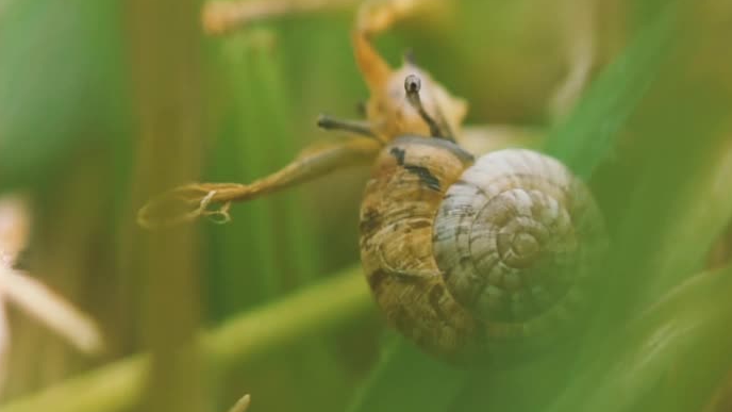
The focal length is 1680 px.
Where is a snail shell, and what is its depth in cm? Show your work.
Position in the image: (478, 246)
Endpoints: (361, 204), (587, 290)
Apparent span = sqrt((587 - 361)**2 + (290 - 204)**2) = 242 px
Physical span ~ 1.3 cm
Distance = focal length * physical span / apparent span = 1680 * 1.3 / 242 = 9.0 cm
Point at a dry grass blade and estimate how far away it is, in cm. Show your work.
Position in the image: (233, 191)
Endpoints: (140, 221), (378, 145)
Apparent span = sqrt((378 - 140)**2 + (221 - 145)**2) = 250 px
Physical span ~ 1.3 cm
Distance = focal length * physical span / apparent span = 1680 * 1.3 / 250 = 8.7 cm
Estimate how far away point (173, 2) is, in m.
0.061
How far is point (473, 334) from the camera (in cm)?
8.6
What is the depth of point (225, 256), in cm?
9.8
